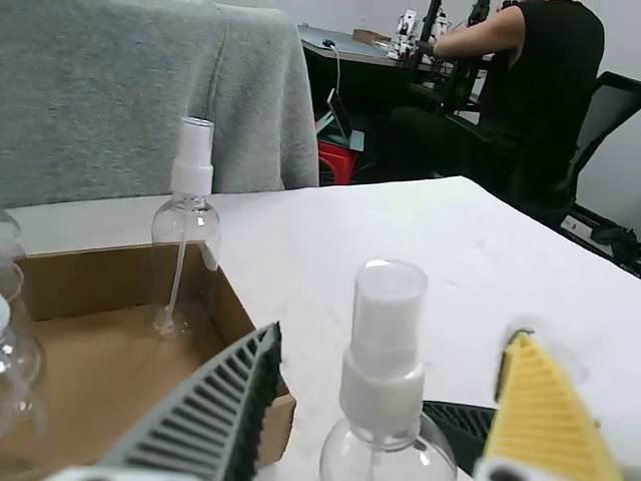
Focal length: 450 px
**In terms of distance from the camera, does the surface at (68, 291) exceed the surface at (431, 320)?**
No.

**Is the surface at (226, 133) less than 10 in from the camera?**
No.

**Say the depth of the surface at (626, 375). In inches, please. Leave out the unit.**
15.4

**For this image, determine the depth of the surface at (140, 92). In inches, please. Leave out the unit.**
16.8

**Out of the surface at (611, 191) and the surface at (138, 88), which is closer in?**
surface at (138, 88)

